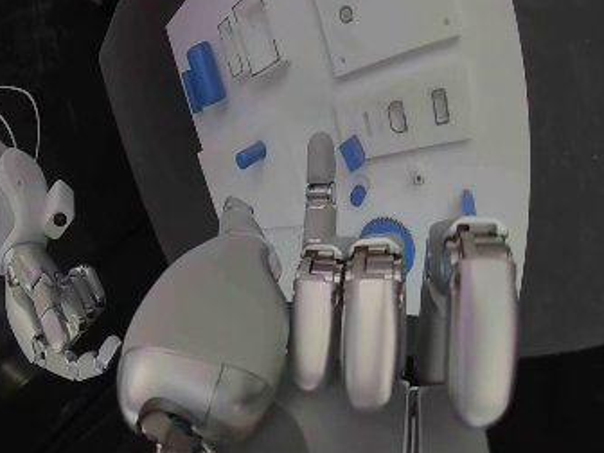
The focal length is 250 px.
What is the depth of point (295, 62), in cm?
22.0
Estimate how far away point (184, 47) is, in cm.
28.0
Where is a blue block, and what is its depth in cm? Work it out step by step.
Position in the image: (207, 81)
Opposite edges: (196, 46), (213, 103)
Span in pixels = sqrt((213 - 196)^2 + (103 - 46)^2) = 59 px
Physical span ≈ 5.7 cm
Depth = focal length * physical span / span in pixels = 250 * 5.7 / 59 = 24.2 cm
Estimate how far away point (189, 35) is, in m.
0.270
